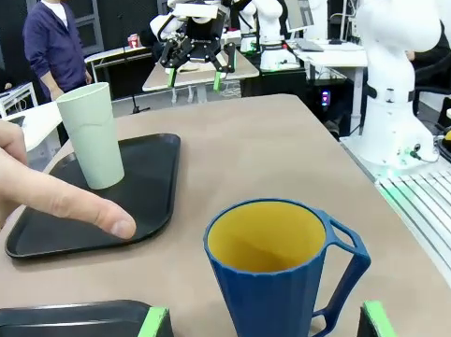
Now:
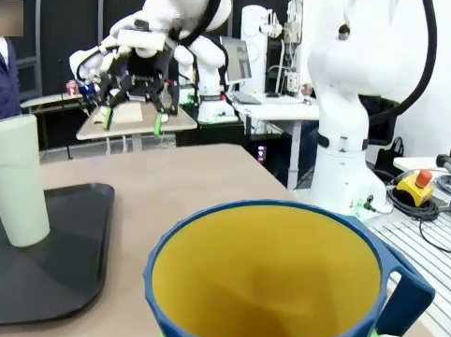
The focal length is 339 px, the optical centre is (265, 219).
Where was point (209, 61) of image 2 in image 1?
[267, 12]
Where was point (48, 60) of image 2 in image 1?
[106, 16]
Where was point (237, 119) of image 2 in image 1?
[299, 66]
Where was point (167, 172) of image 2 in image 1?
[227, 121]
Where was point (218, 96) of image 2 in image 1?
[279, 45]
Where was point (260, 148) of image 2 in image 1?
[324, 94]
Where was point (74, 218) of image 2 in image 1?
[145, 164]
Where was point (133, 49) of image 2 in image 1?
[190, 17]
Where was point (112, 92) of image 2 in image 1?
[174, 54]
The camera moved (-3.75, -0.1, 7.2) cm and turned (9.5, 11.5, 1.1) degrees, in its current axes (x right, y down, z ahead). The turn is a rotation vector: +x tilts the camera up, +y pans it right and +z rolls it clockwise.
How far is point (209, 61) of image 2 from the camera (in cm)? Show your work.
Match in image 1: (267, 12)
Lens distortion: too large to triangulate
Depth by eye ≈ 166.0 cm
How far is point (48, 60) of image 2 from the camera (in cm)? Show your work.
Match in image 1: (106, 16)
Lens distortion: too large to triangulate
Depth by eye ≈ 347.8 cm
